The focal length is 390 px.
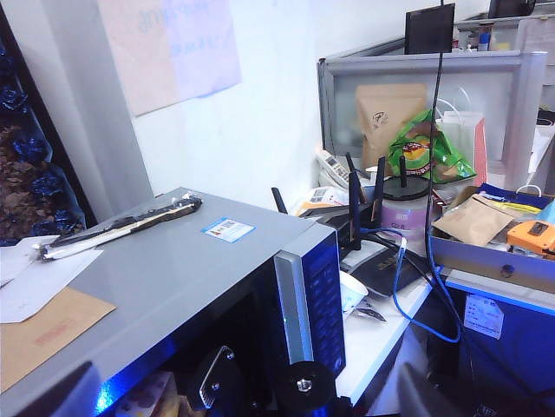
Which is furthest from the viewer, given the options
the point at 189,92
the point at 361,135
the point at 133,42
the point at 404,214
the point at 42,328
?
the point at 361,135

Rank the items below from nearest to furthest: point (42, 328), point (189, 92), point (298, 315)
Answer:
point (42, 328) → point (298, 315) → point (189, 92)

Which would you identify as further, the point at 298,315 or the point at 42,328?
the point at 298,315

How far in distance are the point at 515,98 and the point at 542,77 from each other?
0.251 feet

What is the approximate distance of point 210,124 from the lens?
86.1cm

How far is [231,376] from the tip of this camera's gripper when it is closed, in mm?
366

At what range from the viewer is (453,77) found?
1.10 metres

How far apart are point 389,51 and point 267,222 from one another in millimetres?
1385

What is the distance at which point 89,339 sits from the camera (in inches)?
14.33

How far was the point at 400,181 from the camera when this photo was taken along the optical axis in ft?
3.48

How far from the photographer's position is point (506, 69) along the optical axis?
1.02 meters

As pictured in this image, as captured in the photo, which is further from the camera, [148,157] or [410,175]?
[410,175]

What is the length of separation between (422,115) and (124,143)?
72.9cm

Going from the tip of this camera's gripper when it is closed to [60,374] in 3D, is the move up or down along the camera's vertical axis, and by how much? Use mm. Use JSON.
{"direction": "down", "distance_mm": 100}

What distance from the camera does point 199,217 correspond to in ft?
1.88

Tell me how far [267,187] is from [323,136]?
341 millimetres

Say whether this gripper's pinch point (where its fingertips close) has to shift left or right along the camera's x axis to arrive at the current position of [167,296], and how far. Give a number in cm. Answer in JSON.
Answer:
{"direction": "left", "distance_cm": 11.3}

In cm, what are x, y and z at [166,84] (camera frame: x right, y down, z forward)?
(-22.5, -23.8, 75.5)

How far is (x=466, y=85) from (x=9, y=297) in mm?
1125

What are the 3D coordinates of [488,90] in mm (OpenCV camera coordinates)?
(549, -319, 1066)

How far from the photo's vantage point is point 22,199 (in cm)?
65.5

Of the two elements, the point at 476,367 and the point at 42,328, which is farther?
the point at 476,367

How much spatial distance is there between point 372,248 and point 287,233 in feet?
1.39

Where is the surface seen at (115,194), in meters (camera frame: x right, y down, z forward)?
(-0.371, -0.034, 0.868)

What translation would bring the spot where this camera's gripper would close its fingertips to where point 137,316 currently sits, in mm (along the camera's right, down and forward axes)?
(-135, 67, 291)

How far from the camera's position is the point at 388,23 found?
1.71m

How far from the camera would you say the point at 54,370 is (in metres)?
0.33
